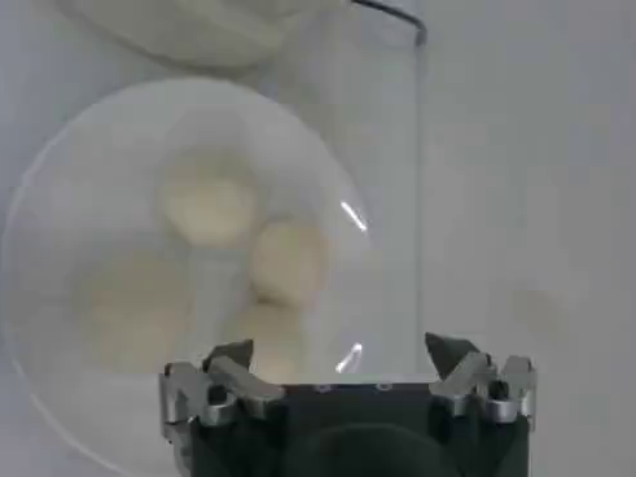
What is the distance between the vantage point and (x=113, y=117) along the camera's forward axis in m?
0.31

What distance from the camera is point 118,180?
31.4cm

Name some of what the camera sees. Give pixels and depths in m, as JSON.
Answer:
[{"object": "baozi", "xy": [206, 206], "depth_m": 0.351}]

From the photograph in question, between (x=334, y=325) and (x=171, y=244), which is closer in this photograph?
(x=171, y=244)

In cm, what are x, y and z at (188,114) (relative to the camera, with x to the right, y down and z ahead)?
(-10.3, -9.9, 34.6)

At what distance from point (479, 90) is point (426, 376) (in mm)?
338

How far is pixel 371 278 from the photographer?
46.0cm

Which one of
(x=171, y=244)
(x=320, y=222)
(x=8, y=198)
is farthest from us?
(x=320, y=222)

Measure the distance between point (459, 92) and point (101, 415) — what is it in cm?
48.8

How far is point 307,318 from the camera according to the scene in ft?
1.33

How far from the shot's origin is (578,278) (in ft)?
1.26

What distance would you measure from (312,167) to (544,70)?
27.3cm

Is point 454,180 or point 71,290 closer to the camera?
point 71,290

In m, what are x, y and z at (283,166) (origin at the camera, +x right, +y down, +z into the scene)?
(-0.032, -0.066, 0.397)

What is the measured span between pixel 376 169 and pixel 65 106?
304 mm

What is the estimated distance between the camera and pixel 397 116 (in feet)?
1.70

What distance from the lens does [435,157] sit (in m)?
0.52

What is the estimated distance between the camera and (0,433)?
0.26 meters
